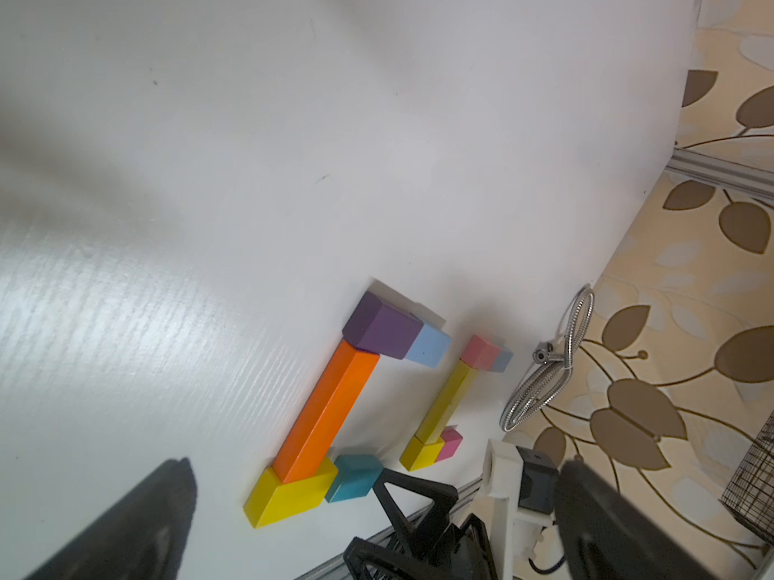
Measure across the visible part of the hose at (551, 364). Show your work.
True size ≈ 26.0 cm
Edge pixels: (521, 422), (592, 291)
Size in pixels = √((592 − 521)² + (422 − 291)²) = 149 px
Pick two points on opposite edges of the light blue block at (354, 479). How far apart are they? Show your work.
True size ≈ 3.4 cm
Edge pixels: (353, 455), (355, 498)
Size in pixels = √((355 − 353)² + (498 − 455)²) = 43 px
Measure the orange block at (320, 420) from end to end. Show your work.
True size ≈ 9.0 cm
Edge pixels: (286, 482), (359, 350)
Size in pixels = √((359 − 286)² + (482 − 350)²) = 151 px
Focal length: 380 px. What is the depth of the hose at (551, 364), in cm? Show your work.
Depth = focal length × true size / size in pixels = 380 × 26.0 / 149 = 66.3 cm
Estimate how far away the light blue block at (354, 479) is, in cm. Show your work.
Depth = focal length × true size / size in pixels = 380 × 3.4 / 43 = 30.0 cm
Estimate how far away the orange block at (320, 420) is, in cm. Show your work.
Depth = focal length × true size / size in pixels = 380 × 9.0 / 151 = 22.6 cm
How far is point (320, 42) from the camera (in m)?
0.14
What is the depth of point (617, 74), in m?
0.35
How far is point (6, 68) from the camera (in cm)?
8.9
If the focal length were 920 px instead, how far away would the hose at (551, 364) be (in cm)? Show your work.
Depth = focal length × true size / size in pixels = 920 × 26.0 / 149 = 160.5 cm
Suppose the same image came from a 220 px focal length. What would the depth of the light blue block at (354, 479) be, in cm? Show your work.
Depth = focal length × true size / size in pixels = 220 × 3.4 / 43 = 17.4 cm
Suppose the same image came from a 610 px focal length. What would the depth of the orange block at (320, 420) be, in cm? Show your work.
Depth = focal length × true size / size in pixels = 610 × 9.0 / 151 = 36.4 cm
